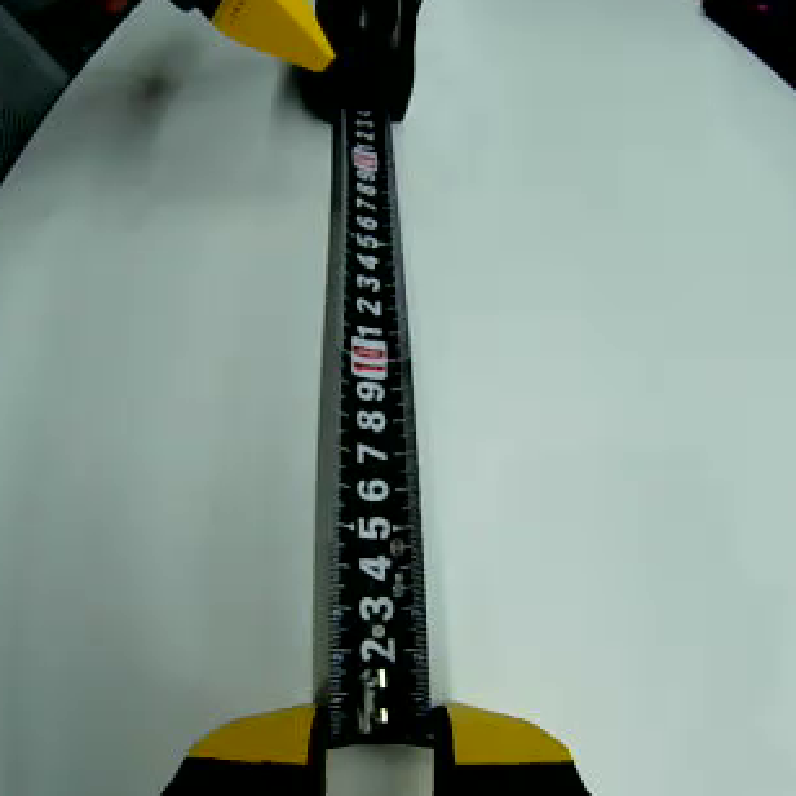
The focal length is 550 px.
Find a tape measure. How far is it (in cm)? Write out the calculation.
Location: (370, 481)
Edge pixels: (334, 426), (414, 423)
Span in pixels = √((414 - 334)² + (426 - 423)²) = 80 px
Actual span ≈ 2.1 cm
Distance = focal length × actual span / span in pixels = 550 × 2.1 / 80 = 14.4 cm
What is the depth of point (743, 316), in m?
0.179
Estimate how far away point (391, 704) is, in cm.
10.8
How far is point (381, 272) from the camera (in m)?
0.166
